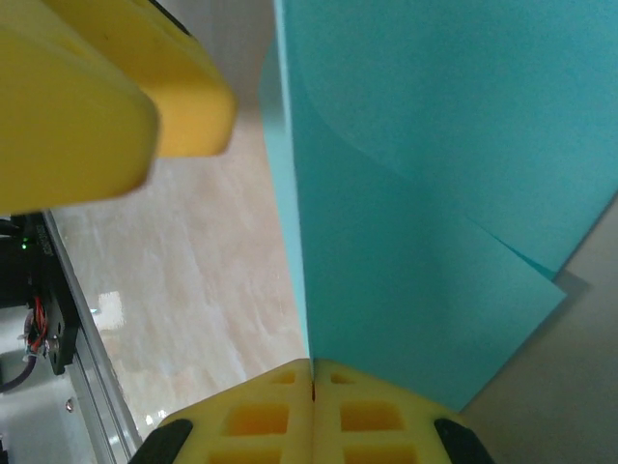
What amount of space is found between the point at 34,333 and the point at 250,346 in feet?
1.024

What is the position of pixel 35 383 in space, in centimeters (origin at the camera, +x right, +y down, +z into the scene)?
(-29.4, 15.8, 40.3)

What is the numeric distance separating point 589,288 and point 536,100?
34 millimetres

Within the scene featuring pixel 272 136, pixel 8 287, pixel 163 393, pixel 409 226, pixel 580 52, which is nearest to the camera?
pixel 580 52

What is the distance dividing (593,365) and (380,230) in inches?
1.87

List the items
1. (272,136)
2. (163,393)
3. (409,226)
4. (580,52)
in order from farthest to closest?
(163,393) → (272,136) → (409,226) → (580,52)

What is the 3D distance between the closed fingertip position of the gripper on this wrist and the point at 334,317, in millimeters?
17

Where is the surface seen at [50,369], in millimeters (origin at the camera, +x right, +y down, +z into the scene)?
(-242, 125, 352)

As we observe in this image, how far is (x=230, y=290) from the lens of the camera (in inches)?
5.46

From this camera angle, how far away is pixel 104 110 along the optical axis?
5.1cm

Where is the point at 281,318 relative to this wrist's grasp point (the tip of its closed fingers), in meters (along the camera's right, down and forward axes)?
(-0.009, -0.009, 0.026)

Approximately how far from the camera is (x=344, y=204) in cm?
9.7

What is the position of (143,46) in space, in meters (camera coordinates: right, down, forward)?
(-0.039, -0.044, 0.088)

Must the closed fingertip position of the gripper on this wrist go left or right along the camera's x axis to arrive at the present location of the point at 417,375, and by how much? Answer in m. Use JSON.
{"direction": "right", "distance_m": 0.025}

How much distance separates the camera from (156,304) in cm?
18.4

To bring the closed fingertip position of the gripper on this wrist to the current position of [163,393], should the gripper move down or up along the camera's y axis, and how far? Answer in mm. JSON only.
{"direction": "down", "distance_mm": 42}

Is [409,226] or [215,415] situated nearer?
[215,415]

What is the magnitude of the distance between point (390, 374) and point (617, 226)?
0.056 meters

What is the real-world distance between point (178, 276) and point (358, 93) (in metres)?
0.115

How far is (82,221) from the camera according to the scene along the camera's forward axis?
26.2cm

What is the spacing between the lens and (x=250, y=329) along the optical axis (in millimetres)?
131

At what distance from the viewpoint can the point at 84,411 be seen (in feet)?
0.926

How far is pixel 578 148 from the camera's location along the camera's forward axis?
0.209 ft

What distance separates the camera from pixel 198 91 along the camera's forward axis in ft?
0.294

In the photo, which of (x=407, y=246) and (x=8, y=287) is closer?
(x=407, y=246)

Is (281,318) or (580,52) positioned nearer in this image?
(580,52)
